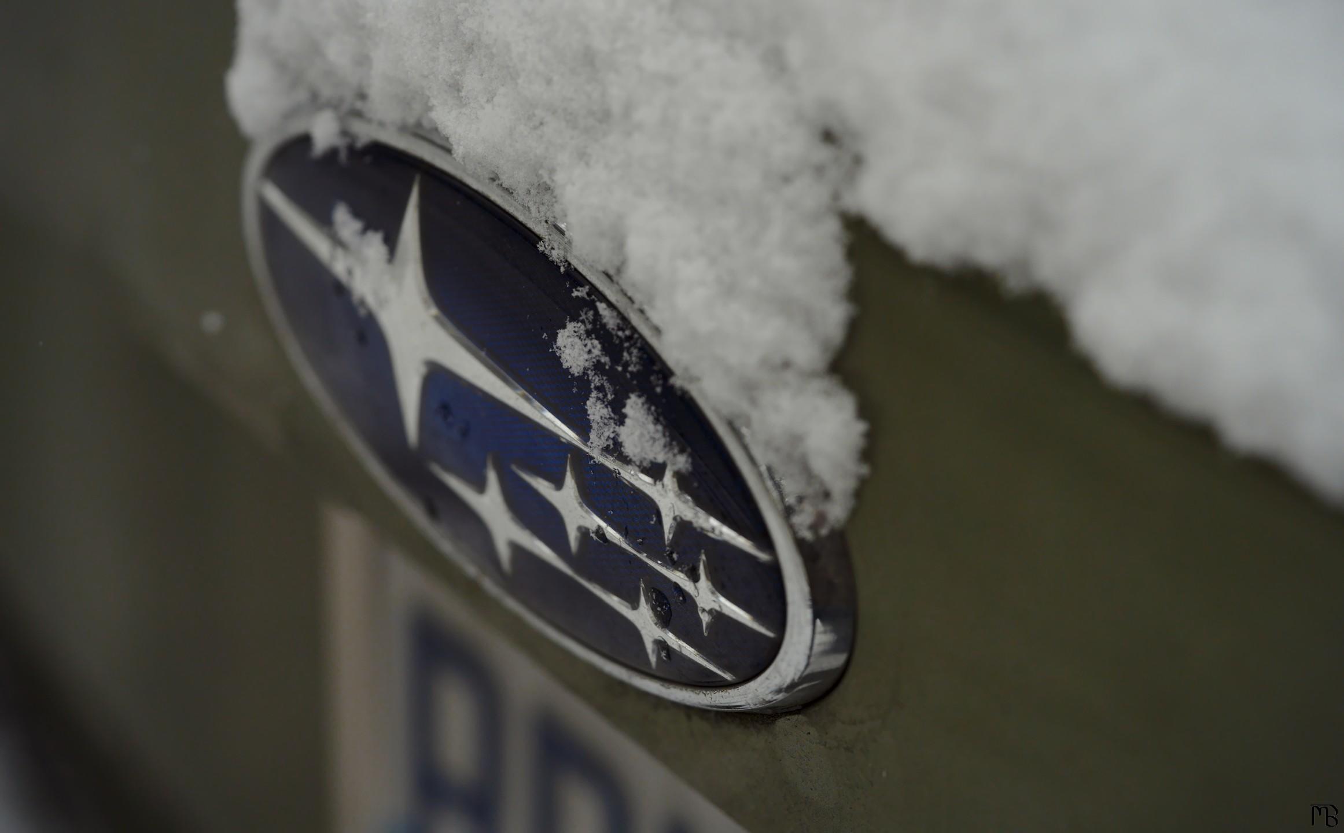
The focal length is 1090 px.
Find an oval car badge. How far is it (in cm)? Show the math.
Position in the image: (529, 426)
Edges: (254, 152), (818, 695)
Size in the image = sqrt((818 - 254)^2 + (695 - 152)^2) = 783 px
True size: about 10.5 cm
Distance from the camera = focal length * true size / size in the image = 1090 * 10.5 / 783 = 14.6 cm
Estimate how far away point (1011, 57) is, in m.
0.097
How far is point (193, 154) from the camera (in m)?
0.201
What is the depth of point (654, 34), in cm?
11.2
